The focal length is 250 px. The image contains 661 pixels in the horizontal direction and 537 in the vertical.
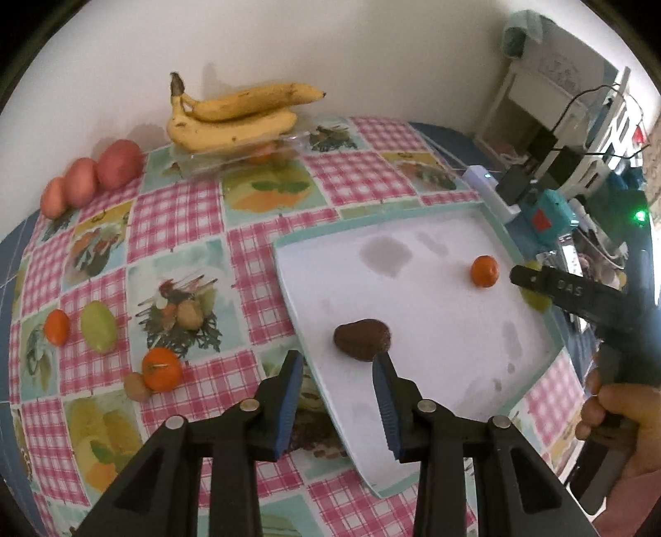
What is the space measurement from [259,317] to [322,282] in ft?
0.214

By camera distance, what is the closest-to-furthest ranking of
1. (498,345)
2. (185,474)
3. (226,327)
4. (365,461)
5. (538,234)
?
(185,474)
(365,461)
(226,327)
(498,345)
(538,234)

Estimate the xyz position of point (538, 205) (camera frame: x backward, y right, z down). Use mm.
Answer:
(-332, 370, -155)

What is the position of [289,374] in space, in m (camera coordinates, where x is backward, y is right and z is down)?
(-0.093, -0.017, 0.033)

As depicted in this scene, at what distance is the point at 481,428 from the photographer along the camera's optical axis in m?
0.063

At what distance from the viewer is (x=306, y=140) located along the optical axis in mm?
273

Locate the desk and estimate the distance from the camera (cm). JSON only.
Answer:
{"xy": [174, 215], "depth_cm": 24.2}

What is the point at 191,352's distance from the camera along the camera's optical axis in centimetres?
18.9

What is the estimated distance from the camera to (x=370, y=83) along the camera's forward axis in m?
0.355

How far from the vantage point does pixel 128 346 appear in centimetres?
17.7

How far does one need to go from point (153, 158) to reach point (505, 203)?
1.904ft

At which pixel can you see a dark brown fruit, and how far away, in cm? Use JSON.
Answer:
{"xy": [362, 339], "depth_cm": 19.0}

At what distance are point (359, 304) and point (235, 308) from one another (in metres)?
0.112

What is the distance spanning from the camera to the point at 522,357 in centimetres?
23.4

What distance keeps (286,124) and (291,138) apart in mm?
33

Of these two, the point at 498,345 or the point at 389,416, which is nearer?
the point at 389,416

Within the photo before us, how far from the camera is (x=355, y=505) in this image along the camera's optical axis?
0.152m

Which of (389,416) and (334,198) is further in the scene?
(334,198)

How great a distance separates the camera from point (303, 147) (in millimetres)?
281
